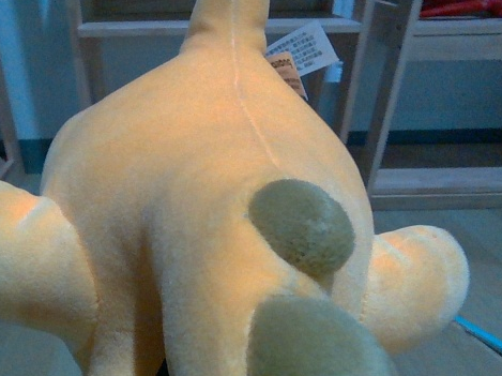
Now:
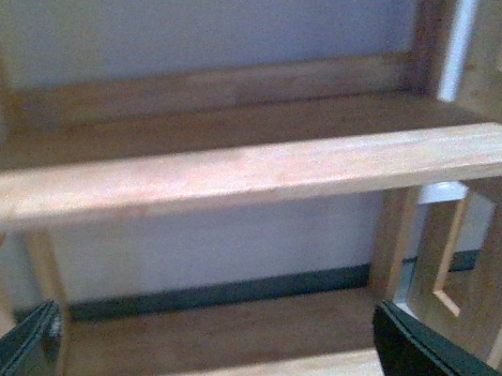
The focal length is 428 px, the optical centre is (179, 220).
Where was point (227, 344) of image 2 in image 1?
hidden
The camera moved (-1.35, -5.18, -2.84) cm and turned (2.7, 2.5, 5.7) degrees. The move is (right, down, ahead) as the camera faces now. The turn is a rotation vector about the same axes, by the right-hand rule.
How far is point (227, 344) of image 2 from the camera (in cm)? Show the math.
Same point in image 1: hidden, so can't triangulate
Depth by eye ≈ 78.2 cm
